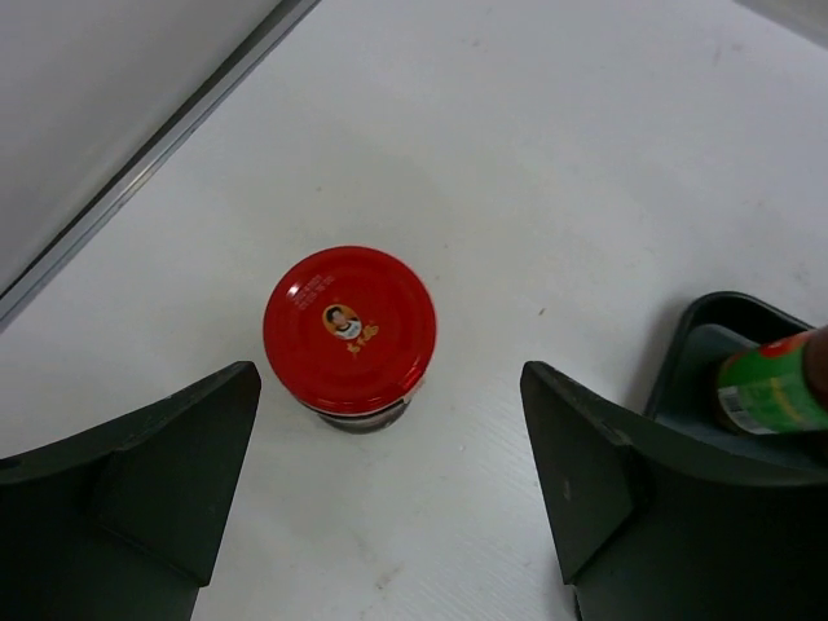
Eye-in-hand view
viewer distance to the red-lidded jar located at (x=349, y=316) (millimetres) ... 191
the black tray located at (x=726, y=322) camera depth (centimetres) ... 33.8
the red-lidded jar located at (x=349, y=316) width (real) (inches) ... 2.5
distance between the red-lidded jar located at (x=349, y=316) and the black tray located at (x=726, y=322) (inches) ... 11.0
